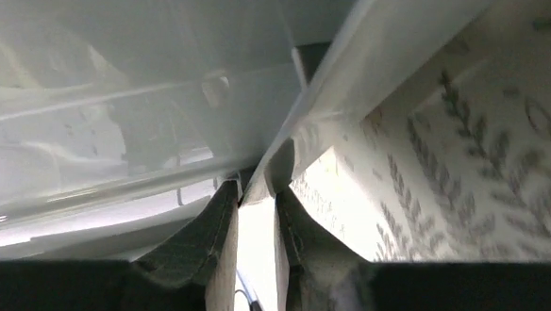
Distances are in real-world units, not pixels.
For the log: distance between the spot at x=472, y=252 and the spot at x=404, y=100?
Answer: 4.0 cm
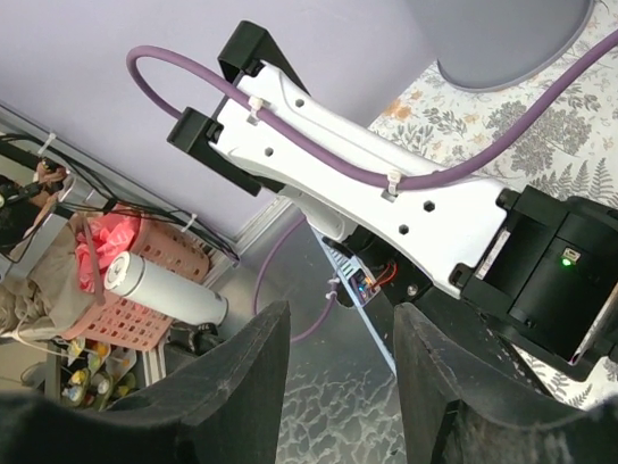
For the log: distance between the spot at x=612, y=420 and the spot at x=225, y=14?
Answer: 80.8 cm
